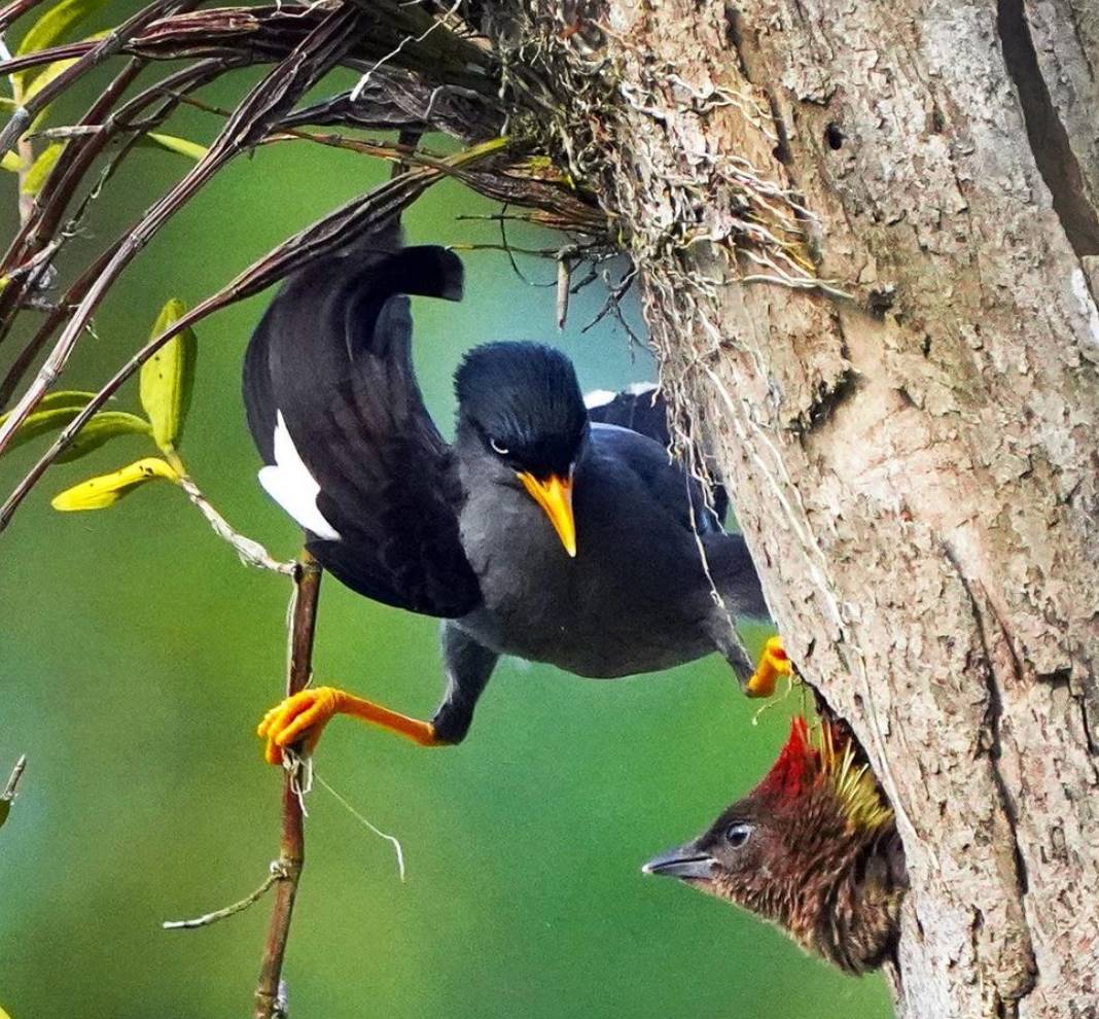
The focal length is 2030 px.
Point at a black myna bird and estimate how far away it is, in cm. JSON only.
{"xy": [482, 499], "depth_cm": 49.0}
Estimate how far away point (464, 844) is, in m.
0.528
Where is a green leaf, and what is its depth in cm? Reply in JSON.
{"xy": [170, 378], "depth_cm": 46.9}
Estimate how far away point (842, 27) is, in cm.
38.5
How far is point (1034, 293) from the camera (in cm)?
38.2
